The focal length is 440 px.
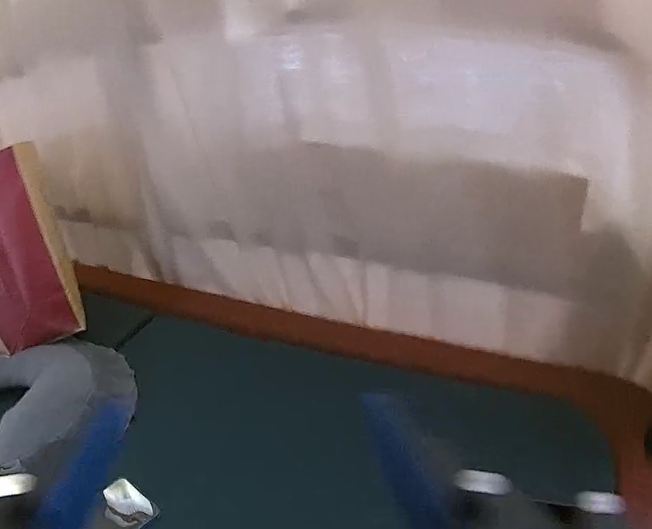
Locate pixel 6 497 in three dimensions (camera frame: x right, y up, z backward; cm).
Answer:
(-6.1, -4.7, -6.0)

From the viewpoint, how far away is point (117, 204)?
2.675 ft

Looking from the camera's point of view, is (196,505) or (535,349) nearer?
(196,505)

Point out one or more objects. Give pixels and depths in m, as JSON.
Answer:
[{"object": "shiny flat plastic wrapper", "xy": [120, 520], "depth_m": 0.391}, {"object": "dark green mat", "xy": [316, 441], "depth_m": 0.528}, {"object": "red paper bag", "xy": [8, 252], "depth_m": 0.548}, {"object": "cream curtain", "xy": [316, 120], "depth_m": 0.607}, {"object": "grey U-shaped pillow", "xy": [16, 412], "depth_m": 0.462}, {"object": "brown platform", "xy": [390, 345], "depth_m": 0.714}]

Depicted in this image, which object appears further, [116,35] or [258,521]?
[116,35]

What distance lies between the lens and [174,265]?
0.852m

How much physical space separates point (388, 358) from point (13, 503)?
651mm

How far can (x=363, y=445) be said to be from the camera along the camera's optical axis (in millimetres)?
524

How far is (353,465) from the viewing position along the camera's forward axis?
1.624ft

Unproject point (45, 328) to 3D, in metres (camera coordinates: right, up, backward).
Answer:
(-0.458, -0.104, -0.609)

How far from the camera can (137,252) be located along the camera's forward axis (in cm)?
86.9

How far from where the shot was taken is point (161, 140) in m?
0.703

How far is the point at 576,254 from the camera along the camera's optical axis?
1.889 ft

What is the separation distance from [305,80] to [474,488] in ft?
1.926

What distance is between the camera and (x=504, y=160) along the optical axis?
551 millimetres

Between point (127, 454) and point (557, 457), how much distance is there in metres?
0.571

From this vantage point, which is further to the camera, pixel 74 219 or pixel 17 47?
pixel 74 219

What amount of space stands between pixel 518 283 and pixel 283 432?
0.410 meters
